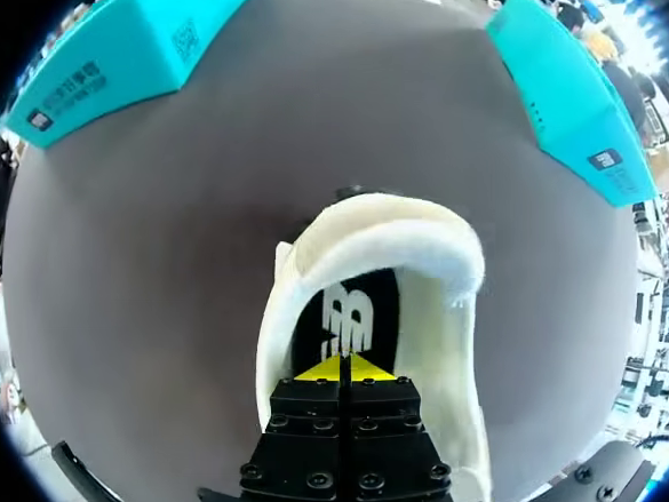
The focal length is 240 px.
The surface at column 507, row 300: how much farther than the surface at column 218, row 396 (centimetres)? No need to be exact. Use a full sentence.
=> Seen from the camera, the surface at column 507, row 300 lies further off than the surface at column 218, row 396 by about 3 centimeters.
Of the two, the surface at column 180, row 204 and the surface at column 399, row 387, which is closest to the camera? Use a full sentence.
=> Of the surface at column 399, row 387 and the surface at column 180, row 204, the one nearer the lens is the surface at column 399, row 387.
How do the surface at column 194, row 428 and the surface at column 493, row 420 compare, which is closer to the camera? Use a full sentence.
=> Comparing the surface at column 194, row 428 and the surface at column 493, row 420, the smaller distance from the camera belongs to the surface at column 194, row 428.
